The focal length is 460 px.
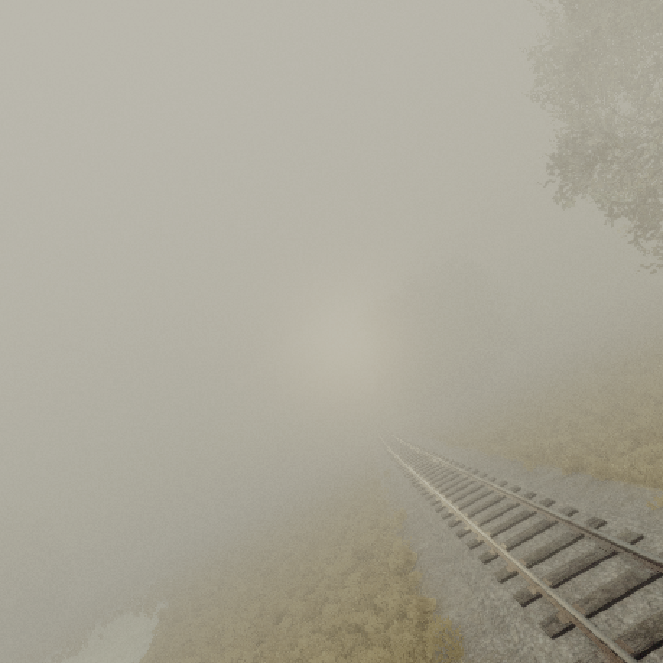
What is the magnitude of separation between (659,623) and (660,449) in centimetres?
757

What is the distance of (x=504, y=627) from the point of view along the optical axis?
7.72 meters

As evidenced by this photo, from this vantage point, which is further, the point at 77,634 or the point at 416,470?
the point at 77,634

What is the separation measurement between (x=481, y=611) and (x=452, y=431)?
29417 mm

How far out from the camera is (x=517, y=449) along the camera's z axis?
1825cm

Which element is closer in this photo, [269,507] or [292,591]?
[292,591]

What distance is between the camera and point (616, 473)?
469 inches

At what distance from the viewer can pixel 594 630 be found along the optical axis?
6029 millimetres

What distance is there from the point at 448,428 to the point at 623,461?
2973cm

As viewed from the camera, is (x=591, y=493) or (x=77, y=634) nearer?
(x=591, y=493)

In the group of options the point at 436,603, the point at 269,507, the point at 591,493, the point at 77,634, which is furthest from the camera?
the point at 269,507

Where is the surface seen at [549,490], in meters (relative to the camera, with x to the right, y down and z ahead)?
(6.17, 4.53, 12.77)

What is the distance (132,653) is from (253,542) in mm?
12606

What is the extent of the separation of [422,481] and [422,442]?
1854 cm

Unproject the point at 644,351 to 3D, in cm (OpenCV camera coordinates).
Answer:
(1760, 122, 2563)

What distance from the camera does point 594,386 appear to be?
24304 millimetres

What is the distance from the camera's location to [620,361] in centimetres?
2765

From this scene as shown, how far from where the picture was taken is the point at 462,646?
7.99 m

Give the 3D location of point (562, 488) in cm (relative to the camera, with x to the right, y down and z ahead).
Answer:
(648, 445, 1266)

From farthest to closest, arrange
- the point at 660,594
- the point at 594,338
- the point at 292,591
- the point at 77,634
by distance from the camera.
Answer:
1. the point at 594,338
2. the point at 77,634
3. the point at 292,591
4. the point at 660,594
